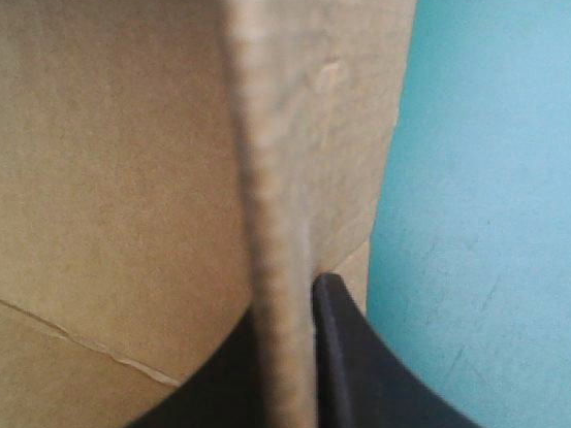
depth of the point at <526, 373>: 12.8 in.
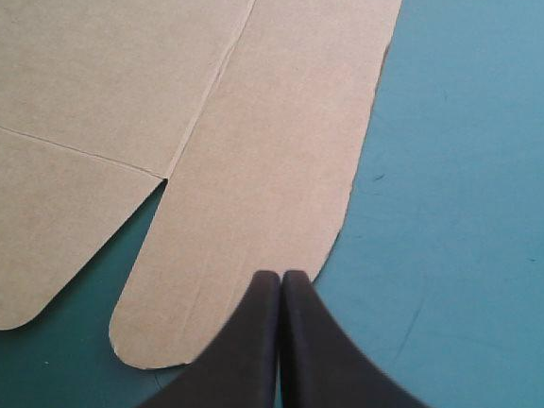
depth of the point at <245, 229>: 9.1 in.
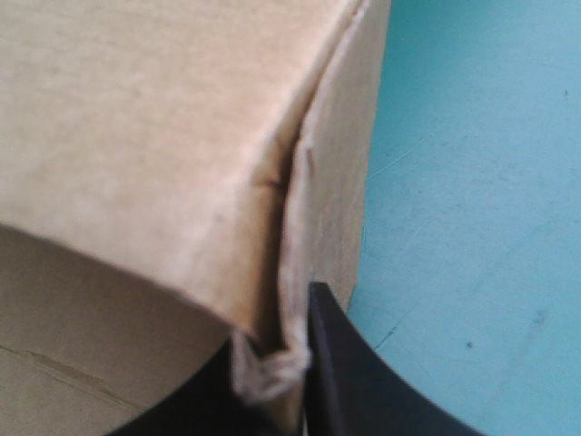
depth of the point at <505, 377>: 8.3 in.
